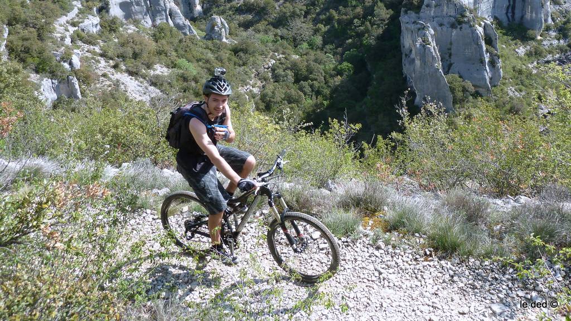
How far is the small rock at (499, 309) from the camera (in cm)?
284.2
